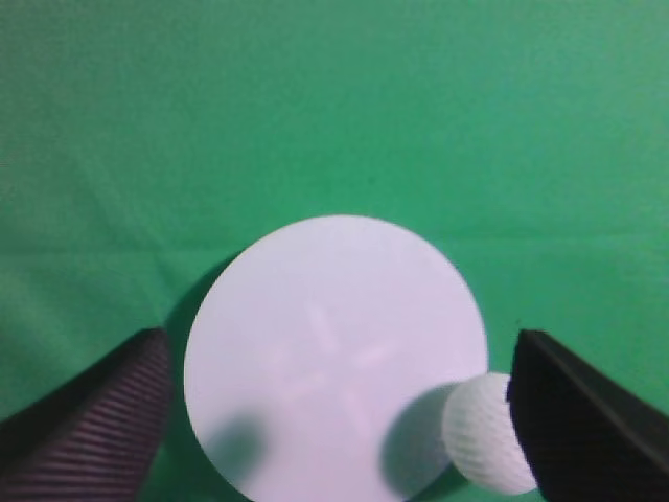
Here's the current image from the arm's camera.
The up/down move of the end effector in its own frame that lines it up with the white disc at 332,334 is 4 cm down.
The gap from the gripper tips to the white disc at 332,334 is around 8 cm.
